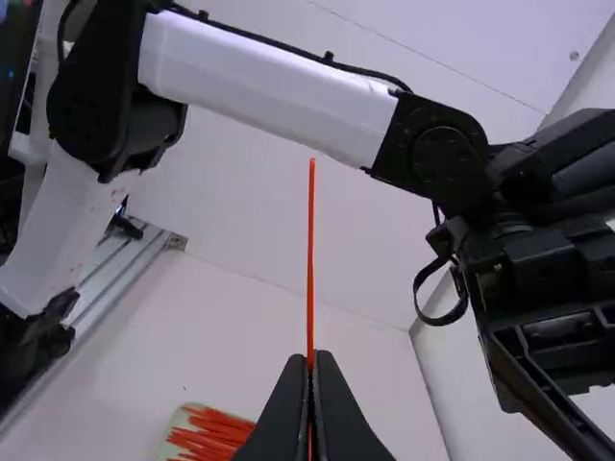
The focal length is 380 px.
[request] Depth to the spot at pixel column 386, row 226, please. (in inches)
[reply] It's about 34.6 inches away.
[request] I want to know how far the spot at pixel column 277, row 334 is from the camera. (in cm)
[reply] It's 78.7 centimeters away.
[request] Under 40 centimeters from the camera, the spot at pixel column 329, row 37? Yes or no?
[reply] No.
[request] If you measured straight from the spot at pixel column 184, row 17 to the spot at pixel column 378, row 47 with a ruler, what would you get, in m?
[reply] Roughly 0.564 meters in a straight line.
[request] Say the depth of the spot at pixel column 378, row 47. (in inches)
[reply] Looks like 28.6 inches.
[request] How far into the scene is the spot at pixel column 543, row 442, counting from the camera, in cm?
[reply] About 55.4 centimeters.
